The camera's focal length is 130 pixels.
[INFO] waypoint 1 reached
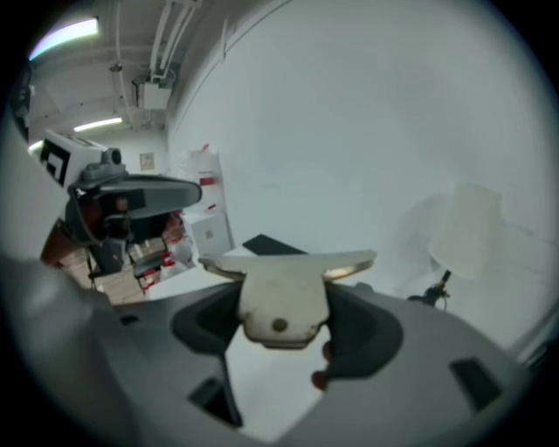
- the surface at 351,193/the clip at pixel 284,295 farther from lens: surface at 351,193
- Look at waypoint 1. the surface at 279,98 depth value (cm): 44.4
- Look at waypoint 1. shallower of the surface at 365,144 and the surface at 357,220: surface at 365,144
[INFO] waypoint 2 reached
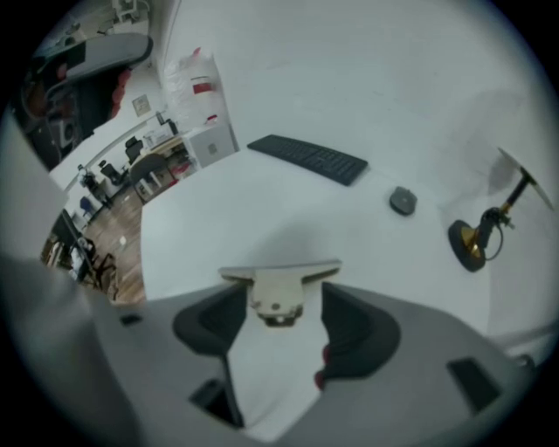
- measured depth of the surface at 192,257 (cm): 20.4
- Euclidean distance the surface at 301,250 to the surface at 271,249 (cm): 4.9
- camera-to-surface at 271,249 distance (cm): 20.8
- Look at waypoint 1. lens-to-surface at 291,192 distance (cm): 54.3
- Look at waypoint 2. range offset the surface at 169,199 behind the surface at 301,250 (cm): 13.0
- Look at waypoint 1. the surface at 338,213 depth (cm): 43.4
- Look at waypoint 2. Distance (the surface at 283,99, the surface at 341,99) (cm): 23.3
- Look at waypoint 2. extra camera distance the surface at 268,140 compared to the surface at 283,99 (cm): 10.7
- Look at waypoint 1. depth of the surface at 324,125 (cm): 37.7
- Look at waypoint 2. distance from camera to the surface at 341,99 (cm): 27.4
